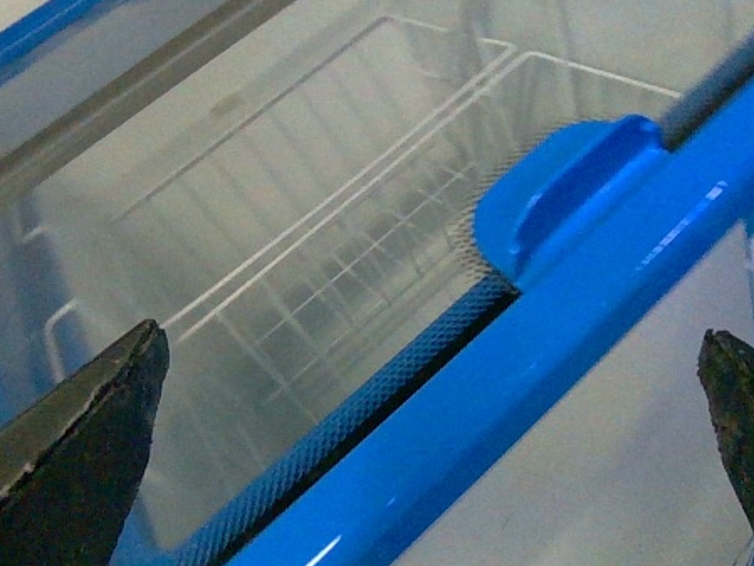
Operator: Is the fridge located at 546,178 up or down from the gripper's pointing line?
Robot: down
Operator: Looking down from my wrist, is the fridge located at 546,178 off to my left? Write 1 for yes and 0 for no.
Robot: 0
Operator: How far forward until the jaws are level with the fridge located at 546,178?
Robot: approx. 133 millimetres
